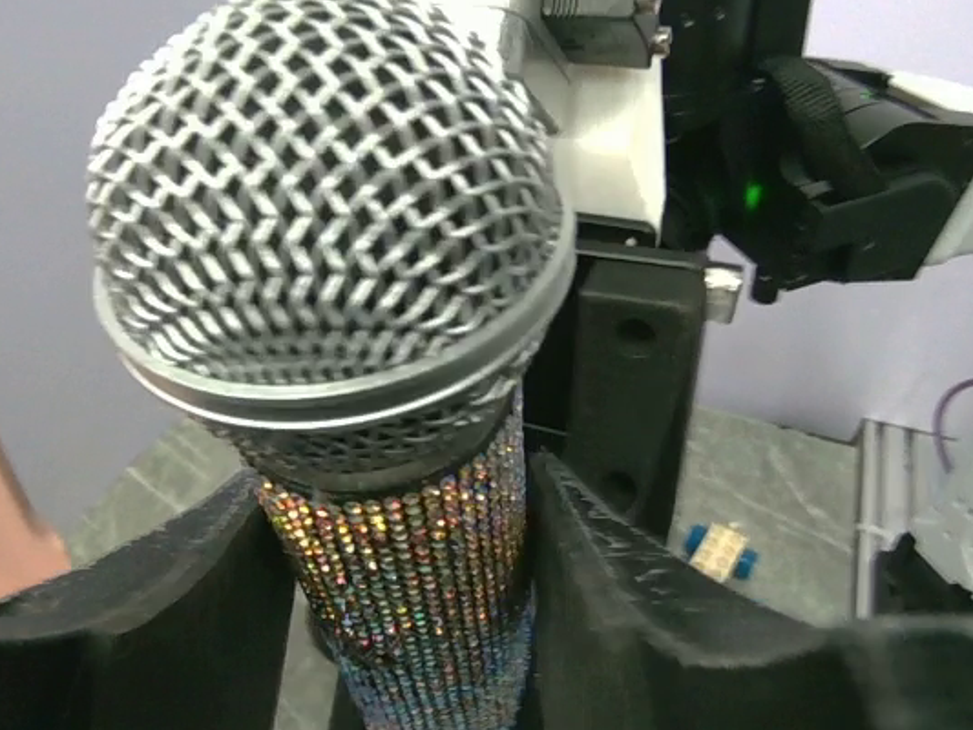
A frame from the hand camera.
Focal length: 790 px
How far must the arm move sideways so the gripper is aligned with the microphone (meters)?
0.004 meters left
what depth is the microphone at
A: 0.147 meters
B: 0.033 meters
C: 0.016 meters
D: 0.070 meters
D: 0.070 meters
